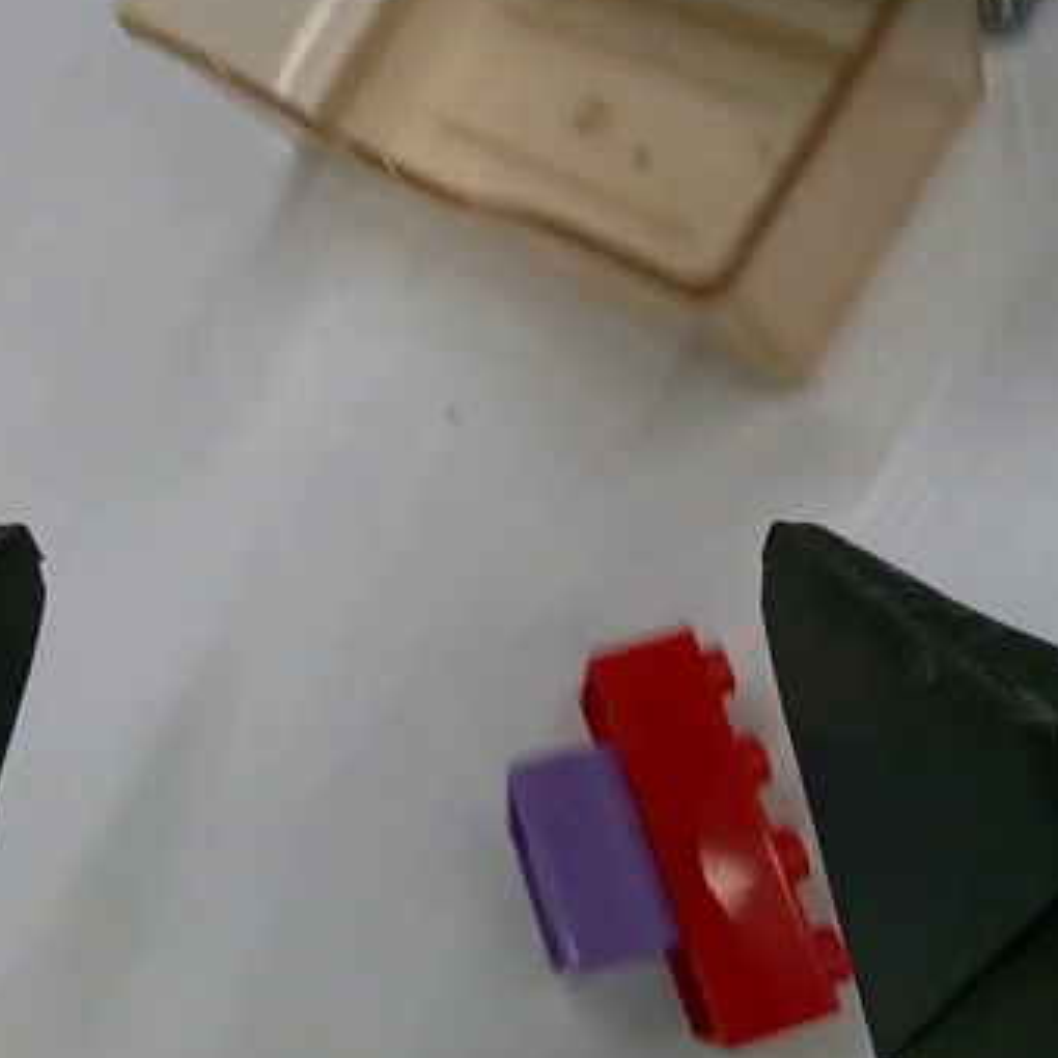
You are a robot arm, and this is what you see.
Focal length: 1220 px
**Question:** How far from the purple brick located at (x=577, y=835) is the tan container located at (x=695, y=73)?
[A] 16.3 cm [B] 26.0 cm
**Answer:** [A] 16.3 cm

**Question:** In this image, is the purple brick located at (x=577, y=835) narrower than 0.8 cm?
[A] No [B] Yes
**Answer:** [A] No

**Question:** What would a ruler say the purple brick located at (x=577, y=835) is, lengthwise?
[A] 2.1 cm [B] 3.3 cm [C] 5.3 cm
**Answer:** [B] 3.3 cm

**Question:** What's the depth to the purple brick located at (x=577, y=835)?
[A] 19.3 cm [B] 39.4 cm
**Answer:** [A] 19.3 cm

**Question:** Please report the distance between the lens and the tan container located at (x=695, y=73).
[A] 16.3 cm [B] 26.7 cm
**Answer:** [B] 26.7 cm

